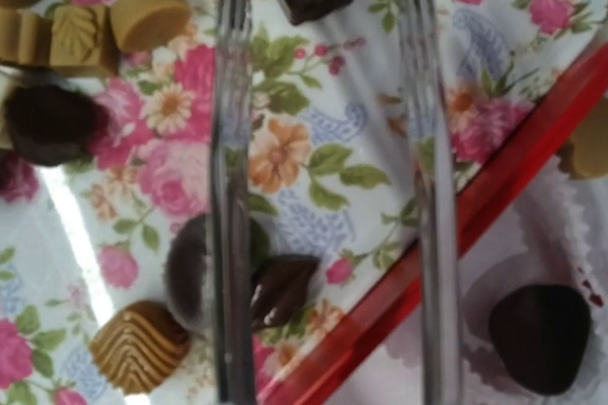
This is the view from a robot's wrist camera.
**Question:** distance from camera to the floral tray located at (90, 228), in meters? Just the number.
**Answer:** 0.175

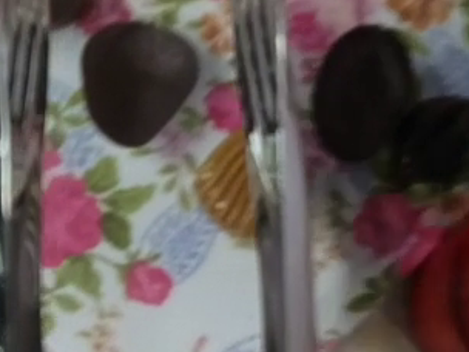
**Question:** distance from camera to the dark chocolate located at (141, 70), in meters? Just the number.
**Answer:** 0.198

